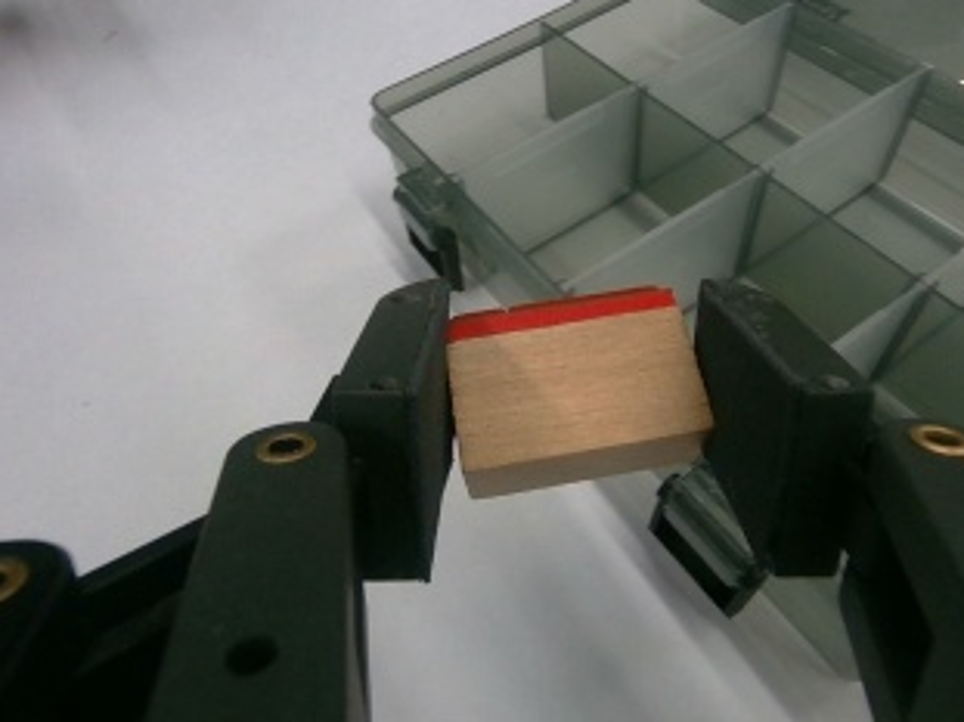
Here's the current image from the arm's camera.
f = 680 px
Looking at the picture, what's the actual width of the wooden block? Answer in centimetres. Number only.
3.4

